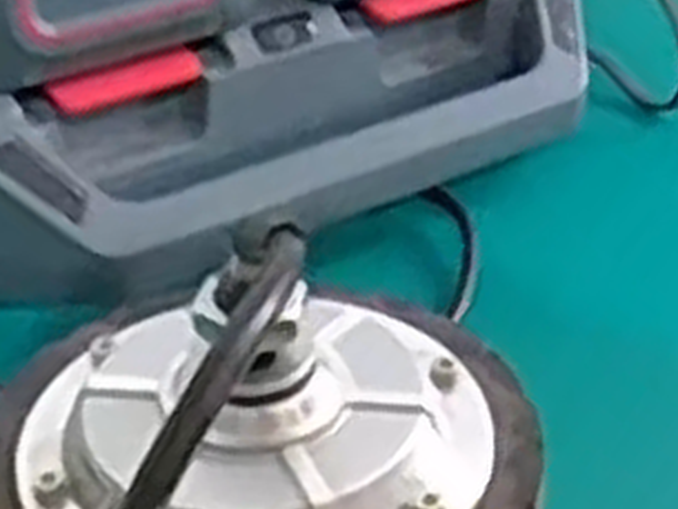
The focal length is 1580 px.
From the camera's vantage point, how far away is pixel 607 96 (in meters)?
0.699

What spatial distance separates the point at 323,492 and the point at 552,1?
370 millimetres

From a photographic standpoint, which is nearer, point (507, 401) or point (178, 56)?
point (507, 401)

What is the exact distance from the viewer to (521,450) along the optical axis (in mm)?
351

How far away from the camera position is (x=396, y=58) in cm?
62.5

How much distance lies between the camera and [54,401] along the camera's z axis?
365 mm

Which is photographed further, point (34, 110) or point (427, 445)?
point (34, 110)

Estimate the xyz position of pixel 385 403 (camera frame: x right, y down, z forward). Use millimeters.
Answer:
(10, 32, 344)

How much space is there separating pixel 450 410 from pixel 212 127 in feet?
0.830

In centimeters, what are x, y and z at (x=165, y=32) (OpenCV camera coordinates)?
(-6.0, -7.8, 55.8)

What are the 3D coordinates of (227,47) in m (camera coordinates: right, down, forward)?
(-0.041, -0.076, 0.585)

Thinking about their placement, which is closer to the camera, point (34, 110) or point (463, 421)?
point (463, 421)

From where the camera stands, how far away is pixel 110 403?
0.347 m

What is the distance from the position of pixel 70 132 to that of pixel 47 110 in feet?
0.035

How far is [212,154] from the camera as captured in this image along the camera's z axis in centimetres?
58.7

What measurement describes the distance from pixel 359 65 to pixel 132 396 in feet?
0.950

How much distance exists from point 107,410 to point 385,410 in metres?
0.060

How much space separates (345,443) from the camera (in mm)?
337

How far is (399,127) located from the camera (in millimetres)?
592

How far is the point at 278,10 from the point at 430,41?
0.230ft

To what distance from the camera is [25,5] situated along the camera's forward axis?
52.1cm
